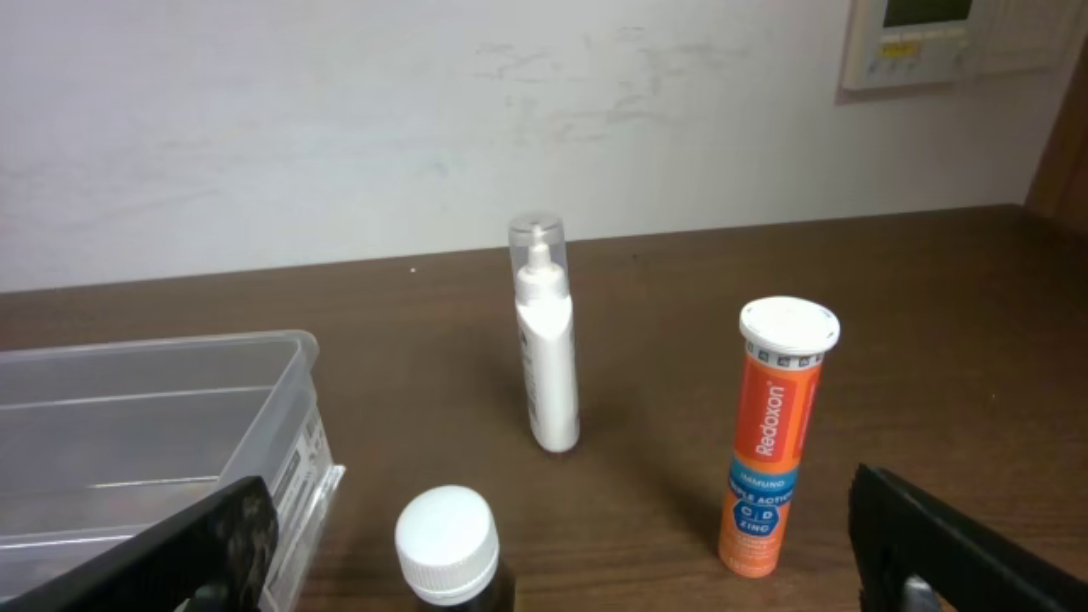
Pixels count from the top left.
**Question:** What's the z-distance of the bottle at (538, 254) from the camera (centimeters)? Tell me briefly.
**Answer:** 29.5 centimetres.

**Question:** I want to know how far the container at (787, 325) is from the camera. Measure in centimeters. Tell me briefly.
**Answer:** It's roughly 20.3 centimetres from the lens.

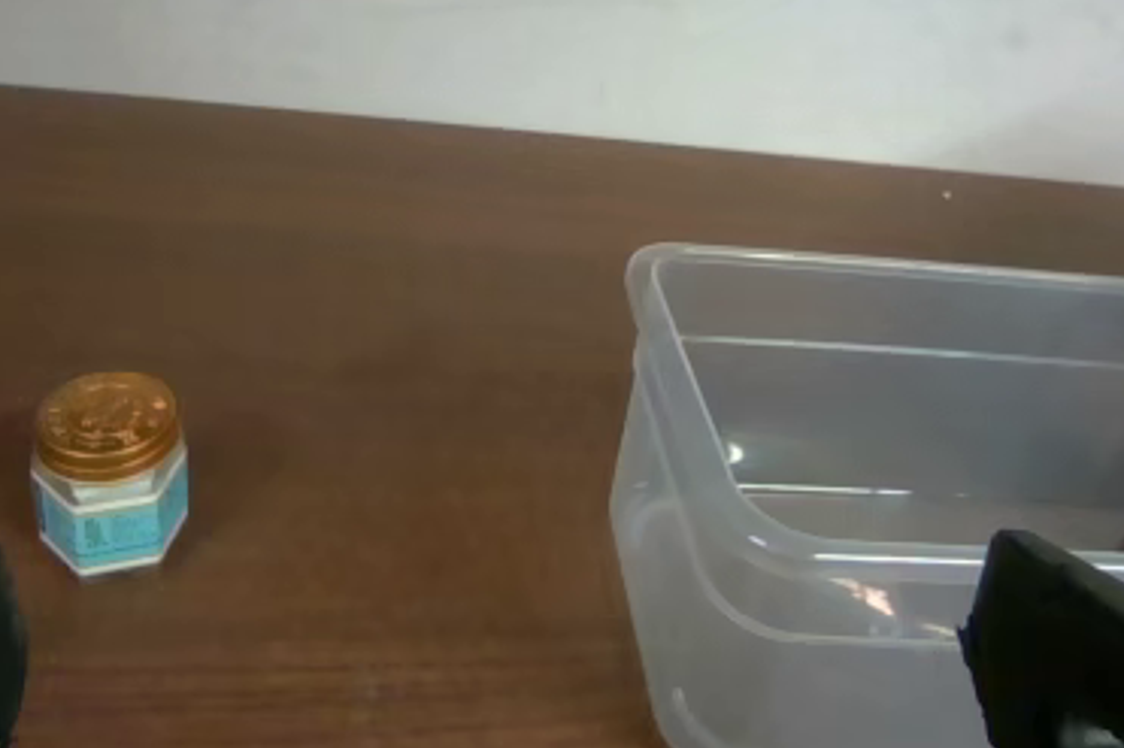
**Question:** What's the z-distance of the container at (889, 407) from the camera (centimeters)? Tell me briefly.
**Answer:** 35.0 centimetres.

**Question:** I want to know how far the jar at (110, 449) is from the camera. Measure in centimeters. Tell me briefly.
**Answer:** It's roughly 27.6 centimetres from the lens.

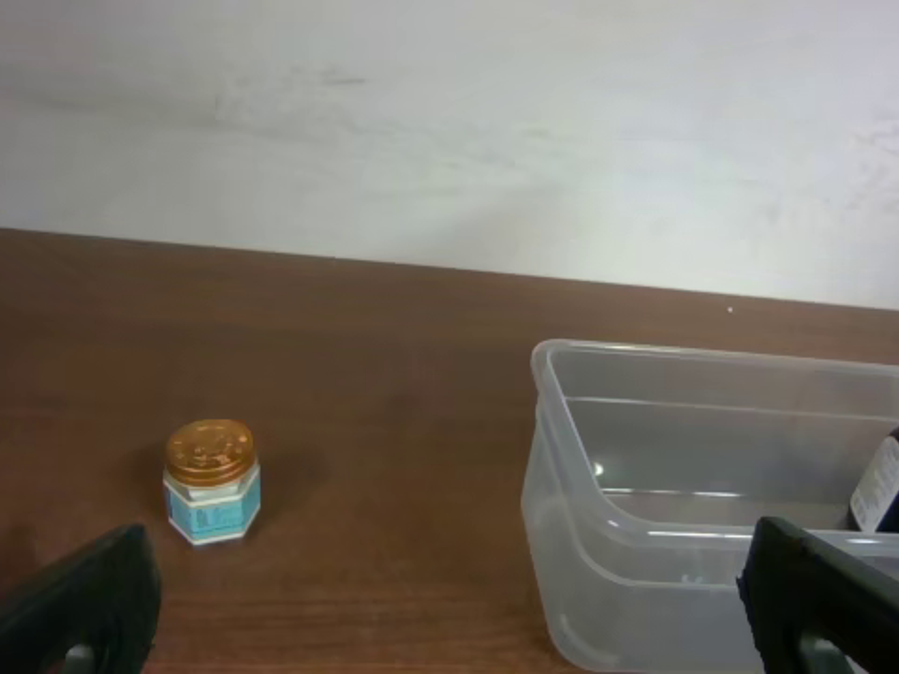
**Question:** What's the z-distance of the jar at (212, 467) from the camera (centimeters)? Tell me briefly.
**Answer:** 27.5 centimetres.

**Question:** I want to know how far the container at (693, 440) is from the camera. Measure in centimeters. Tell me briefly.
**Answer:** It's roughly 35.0 centimetres from the lens.

